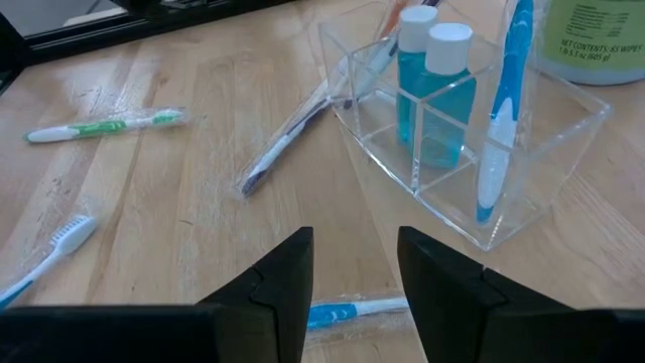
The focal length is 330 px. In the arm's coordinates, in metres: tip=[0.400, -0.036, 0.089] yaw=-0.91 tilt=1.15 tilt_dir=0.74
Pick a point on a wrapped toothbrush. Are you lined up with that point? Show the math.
Wrapped toothbrush: pixel (292, 136)
Spot straight below the gripper: (373, 335)
Offset right in the image: about -0.051 m
Offset up in the image: about 0.159 m
Image right, in the arm's axes = (cos(yaw), sin(yaw)) = (cos(-0.91), sin(-0.91)) = (0.614, -0.790)
Image up, in the arm's axes = (-sin(yaw), cos(yaw)) = (0.790, 0.614)
Move = offset right * image right + offset up * image up = -0.051 * (0.614, -0.790) + 0.159 * (0.790, 0.614) = (0.094, 0.138) m
Target = tip + move = (0.400, -0.036) + (0.094, 0.138) = (0.494, 0.102) m
Distance to move = sqrt(0.094^2 + 0.138^2) = 0.167 m
Lined up (within 0.02 m)? 0.167 >= 0.02, so no
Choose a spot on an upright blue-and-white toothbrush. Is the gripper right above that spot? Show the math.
Upright blue-and-white toothbrush: pixel (501, 120)
Spot straight below the gripper: (373, 335)
Offset right in the image: about 0.082 m
Offset up in the image: about 0.086 m
Image right, in the arm's axes = (cos(yaw), sin(yaw)) = (cos(-0.91), sin(-0.91)) = (0.614, -0.790)
Image up, in the arm's axes = (-sin(yaw), cos(yaw)) = (0.790, 0.614)
Move = offset right * image right + offset up * image up = 0.082 * (0.614, -0.790) + 0.086 * (0.790, 0.614) = (0.118, -0.012) m
Target = tip + move = (0.400, -0.036) + (0.118, -0.012) = (0.518, -0.048) m
Distance to move = sqrt(0.118^2 + (-0.012)^2) = 0.119 m
Lined up (within 0.02 m)? 0.119 >= 0.02, so no
